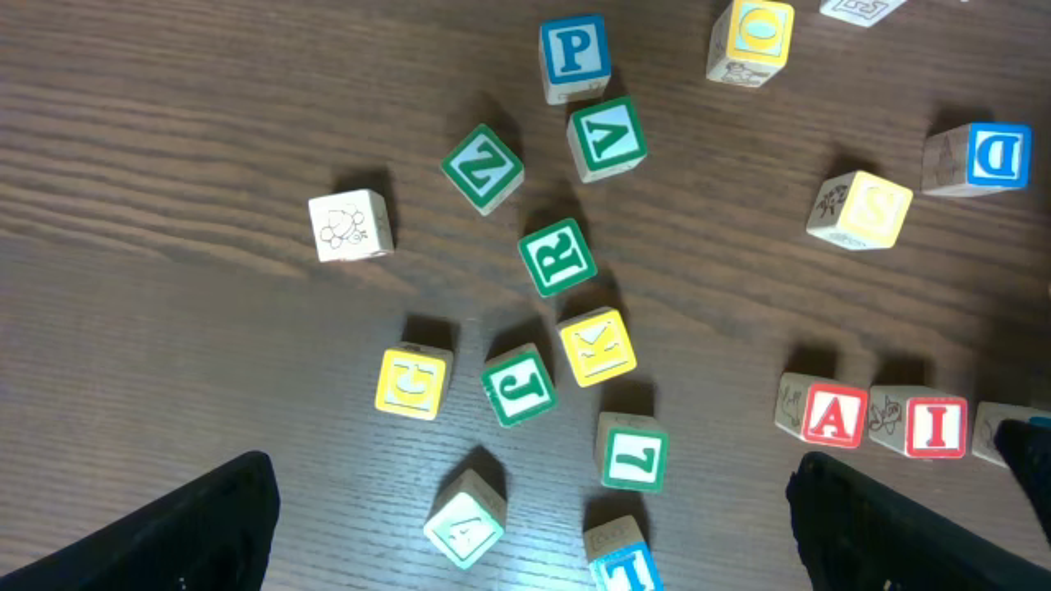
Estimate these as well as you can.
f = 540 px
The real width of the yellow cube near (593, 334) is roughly 3 centimetres.
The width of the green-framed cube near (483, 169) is 3 centimetres.
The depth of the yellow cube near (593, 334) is 26 centimetres.
